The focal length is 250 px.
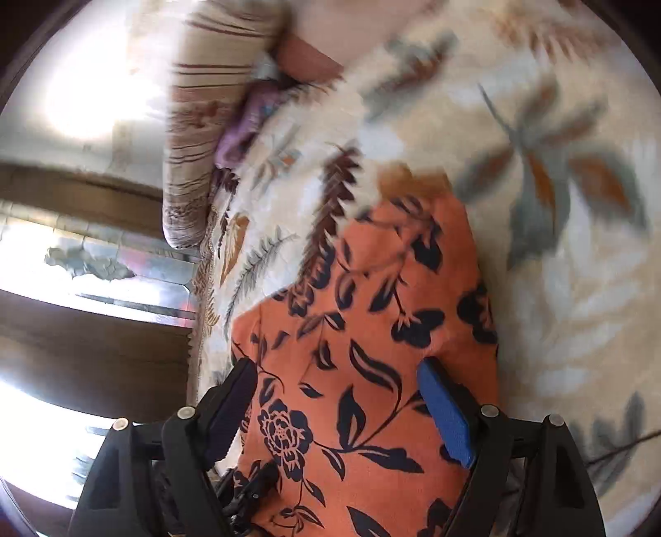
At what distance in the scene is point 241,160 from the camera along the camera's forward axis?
17.40 inches

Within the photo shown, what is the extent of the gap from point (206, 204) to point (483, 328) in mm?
652

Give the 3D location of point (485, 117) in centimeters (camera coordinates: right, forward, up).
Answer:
(10.7, 12.6, 12.3)

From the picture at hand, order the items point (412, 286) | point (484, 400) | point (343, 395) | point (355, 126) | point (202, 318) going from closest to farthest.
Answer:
point (484, 400) → point (412, 286) → point (343, 395) → point (355, 126) → point (202, 318)

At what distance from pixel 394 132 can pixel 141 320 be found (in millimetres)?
1121

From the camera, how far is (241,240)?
1.302 feet

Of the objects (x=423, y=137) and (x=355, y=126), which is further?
(x=355, y=126)

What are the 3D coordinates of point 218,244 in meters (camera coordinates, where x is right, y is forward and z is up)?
(-0.264, 0.525, 0.103)

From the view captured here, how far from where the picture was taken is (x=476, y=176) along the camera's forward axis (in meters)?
0.132

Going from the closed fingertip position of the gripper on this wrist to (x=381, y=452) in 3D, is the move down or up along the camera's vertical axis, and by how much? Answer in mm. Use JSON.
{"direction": "down", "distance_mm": 44}

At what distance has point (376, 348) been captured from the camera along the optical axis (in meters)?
0.122

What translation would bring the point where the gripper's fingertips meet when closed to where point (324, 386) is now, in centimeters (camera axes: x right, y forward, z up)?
(-0.7, 1.6, -2.2)

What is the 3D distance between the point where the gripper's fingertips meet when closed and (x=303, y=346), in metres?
0.043

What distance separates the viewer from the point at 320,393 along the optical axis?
146 millimetres

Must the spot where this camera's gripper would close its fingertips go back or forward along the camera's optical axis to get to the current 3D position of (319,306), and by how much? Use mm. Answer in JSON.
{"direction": "forward", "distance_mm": 34}

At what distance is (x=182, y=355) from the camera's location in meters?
0.939

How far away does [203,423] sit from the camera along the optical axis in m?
0.067

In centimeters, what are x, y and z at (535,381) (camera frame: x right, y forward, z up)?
(10.0, 9.0, -4.5)

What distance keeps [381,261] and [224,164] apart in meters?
0.459

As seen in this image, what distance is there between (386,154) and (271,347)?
189 millimetres

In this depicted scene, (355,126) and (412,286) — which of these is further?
(355,126)

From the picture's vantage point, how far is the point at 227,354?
376 mm

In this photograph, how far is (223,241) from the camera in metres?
0.502

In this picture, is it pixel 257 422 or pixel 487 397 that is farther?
pixel 257 422

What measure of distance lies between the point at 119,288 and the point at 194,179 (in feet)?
2.471

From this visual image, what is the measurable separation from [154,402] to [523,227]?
125.9cm

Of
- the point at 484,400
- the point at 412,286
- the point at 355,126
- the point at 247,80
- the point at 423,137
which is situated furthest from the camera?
the point at 247,80
